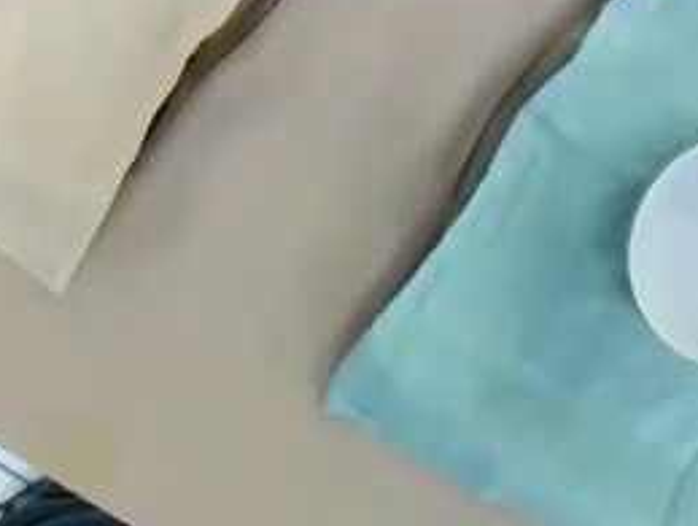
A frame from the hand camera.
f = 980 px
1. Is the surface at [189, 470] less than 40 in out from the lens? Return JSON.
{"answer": true}
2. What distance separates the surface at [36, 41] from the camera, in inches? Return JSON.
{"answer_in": 18.7}
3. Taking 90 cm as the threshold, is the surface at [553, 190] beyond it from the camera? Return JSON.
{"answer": false}
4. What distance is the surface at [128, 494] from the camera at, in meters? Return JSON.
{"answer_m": 0.530}
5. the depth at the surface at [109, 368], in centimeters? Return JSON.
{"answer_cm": 51.7}
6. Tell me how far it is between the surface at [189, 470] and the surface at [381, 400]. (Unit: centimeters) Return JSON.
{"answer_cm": 11.8}
